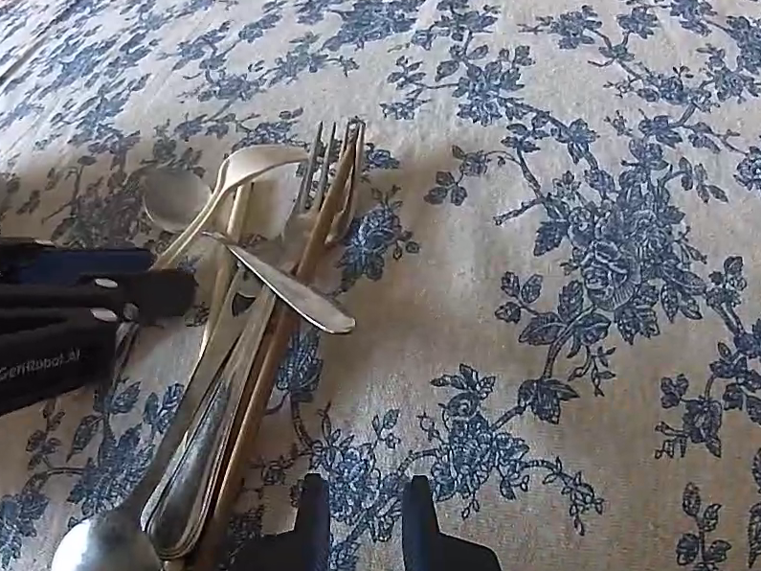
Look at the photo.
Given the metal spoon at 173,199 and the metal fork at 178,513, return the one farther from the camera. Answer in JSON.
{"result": "metal spoon"}
